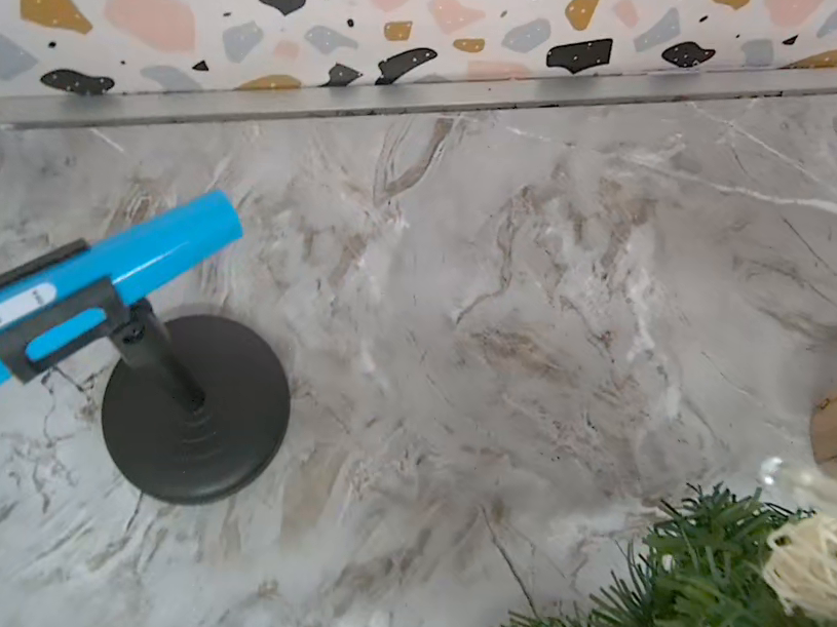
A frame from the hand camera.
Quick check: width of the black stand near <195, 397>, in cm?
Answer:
About 11.3 cm.
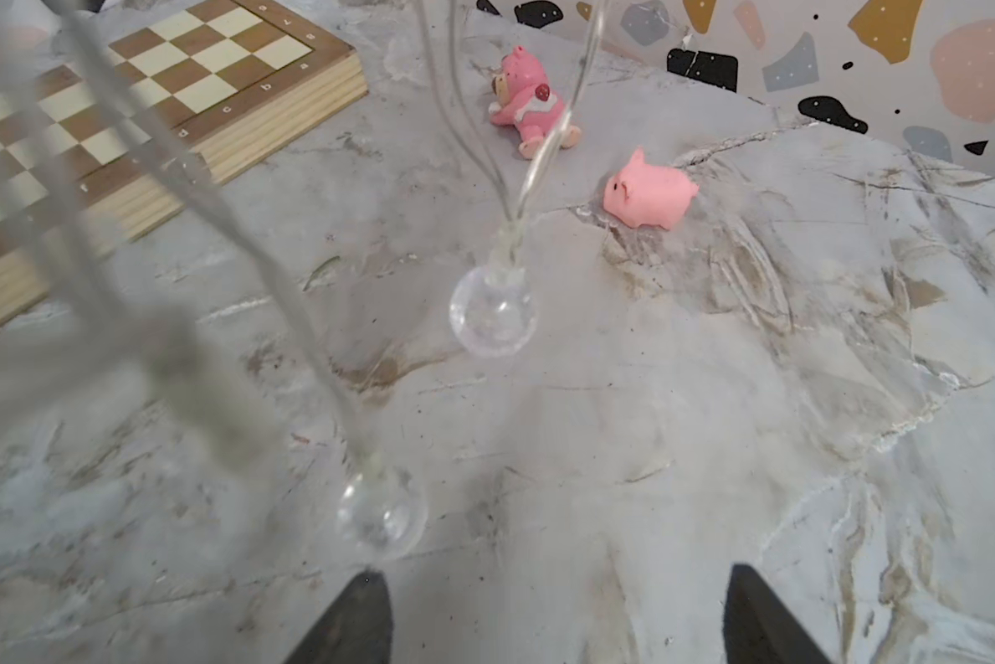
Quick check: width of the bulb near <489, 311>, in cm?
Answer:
About 4.0 cm.
